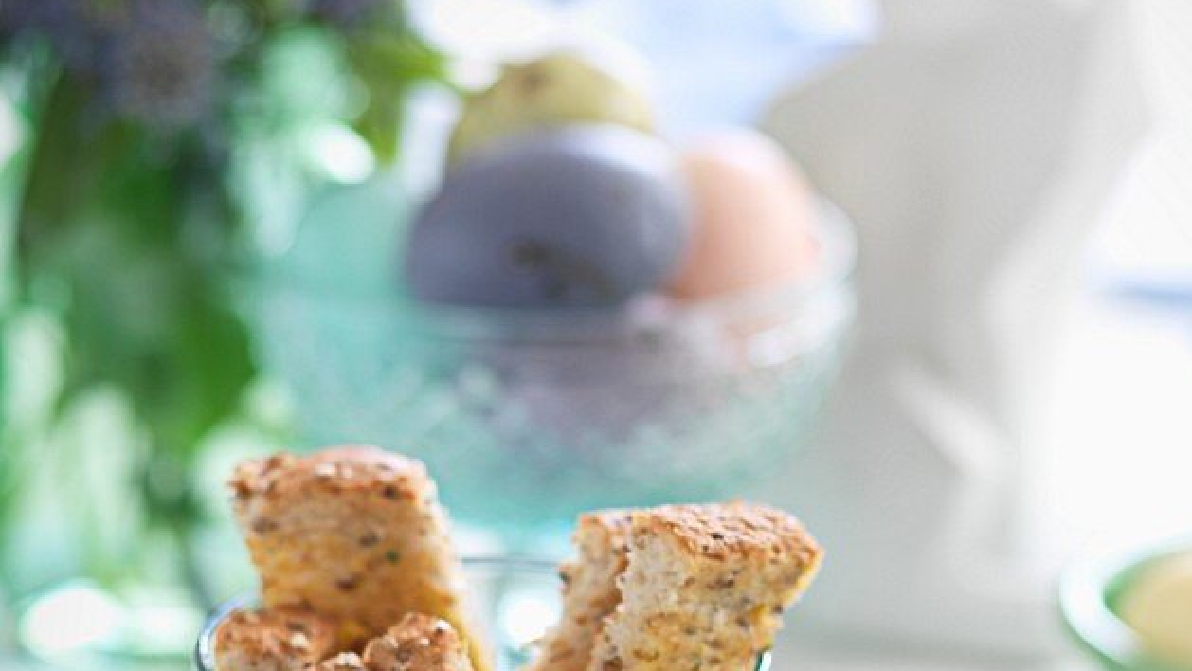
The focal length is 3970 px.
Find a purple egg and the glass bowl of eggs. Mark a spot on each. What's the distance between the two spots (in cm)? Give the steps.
Purple egg: at (554, 222), depth ≈ 83.1 cm
Glass bowl of eggs: at (571, 308), depth ≈ 84.3 cm
Difference across the image ≈ 1.7 cm
Depth difference = 84.3 − 83.1 = 1.2 cm
Straight-line distance = √(difference across the image² + depth difference²) = √(1.7² + 1.2²) = 2.1 cm
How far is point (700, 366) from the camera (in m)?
0.851
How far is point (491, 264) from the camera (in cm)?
84.0
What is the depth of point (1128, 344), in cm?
112.5
